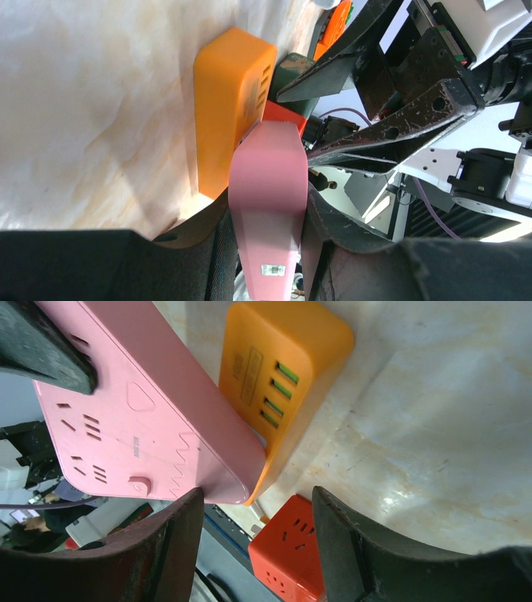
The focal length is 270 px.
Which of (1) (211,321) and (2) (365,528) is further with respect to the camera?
(1) (211,321)

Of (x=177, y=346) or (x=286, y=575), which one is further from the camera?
(x=286, y=575)

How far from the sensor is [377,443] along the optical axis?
5.60 inches

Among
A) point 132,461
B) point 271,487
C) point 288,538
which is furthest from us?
point 271,487

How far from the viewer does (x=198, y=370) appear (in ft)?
0.414

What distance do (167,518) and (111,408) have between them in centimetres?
6.2

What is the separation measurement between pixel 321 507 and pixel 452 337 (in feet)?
0.273

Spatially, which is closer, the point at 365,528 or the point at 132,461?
the point at 365,528

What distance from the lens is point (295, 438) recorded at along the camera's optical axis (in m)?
0.163

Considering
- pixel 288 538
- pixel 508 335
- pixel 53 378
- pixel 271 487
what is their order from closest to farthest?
pixel 508 335 → pixel 53 378 → pixel 288 538 → pixel 271 487

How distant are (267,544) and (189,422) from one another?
0.117 m

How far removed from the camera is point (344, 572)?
92 millimetres

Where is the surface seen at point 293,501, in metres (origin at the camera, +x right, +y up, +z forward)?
(0.022, -0.039, 0.219)

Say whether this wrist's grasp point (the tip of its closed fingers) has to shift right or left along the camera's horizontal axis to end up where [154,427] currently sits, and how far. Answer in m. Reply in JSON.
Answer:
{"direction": "left", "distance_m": 0.047}

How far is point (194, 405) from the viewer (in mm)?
120

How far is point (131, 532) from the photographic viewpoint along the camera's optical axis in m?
0.084

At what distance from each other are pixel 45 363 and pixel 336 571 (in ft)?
0.453

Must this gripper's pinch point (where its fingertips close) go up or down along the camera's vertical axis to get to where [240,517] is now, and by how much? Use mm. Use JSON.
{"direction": "down", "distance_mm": 61}

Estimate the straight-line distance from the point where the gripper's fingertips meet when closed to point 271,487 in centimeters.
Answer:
9.7

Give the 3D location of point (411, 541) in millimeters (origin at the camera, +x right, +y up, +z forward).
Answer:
(42, -26, 78)

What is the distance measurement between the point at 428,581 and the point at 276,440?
9.9 cm

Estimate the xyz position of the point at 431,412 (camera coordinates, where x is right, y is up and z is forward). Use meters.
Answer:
(0.071, 0.017, 0.115)

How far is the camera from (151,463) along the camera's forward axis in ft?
0.468

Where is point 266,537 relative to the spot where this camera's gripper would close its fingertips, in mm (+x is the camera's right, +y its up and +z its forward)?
(4, -41, 50)

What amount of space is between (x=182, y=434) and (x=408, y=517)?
0.135 metres

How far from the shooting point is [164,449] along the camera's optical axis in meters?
0.133

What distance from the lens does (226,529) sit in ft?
1.346
